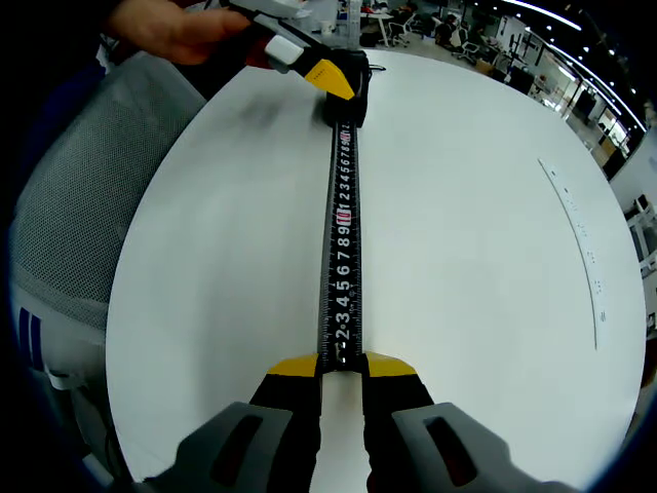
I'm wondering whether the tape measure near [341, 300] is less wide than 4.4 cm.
Yep
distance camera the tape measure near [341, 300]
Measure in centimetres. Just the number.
12.2
